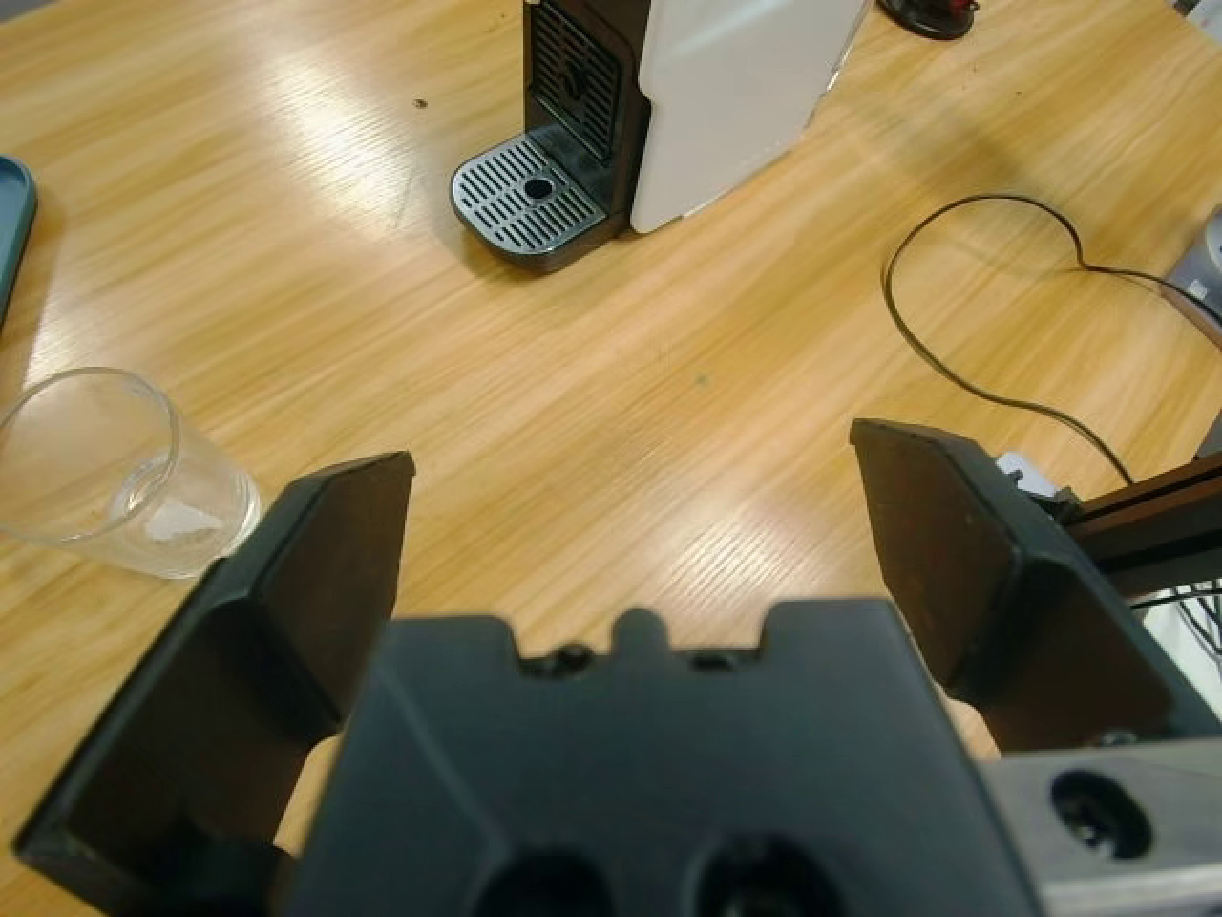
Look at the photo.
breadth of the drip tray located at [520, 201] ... 88 mm.
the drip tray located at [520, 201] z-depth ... 355 mm.
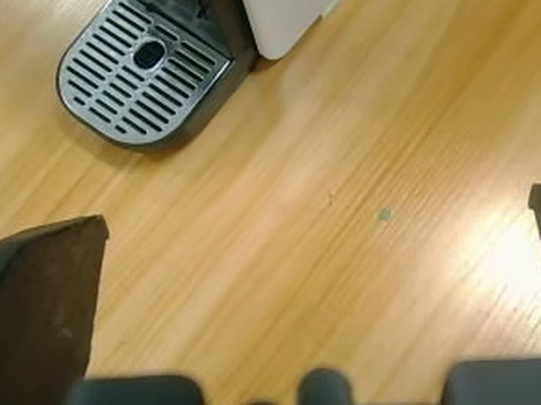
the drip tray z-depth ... 303 mm.
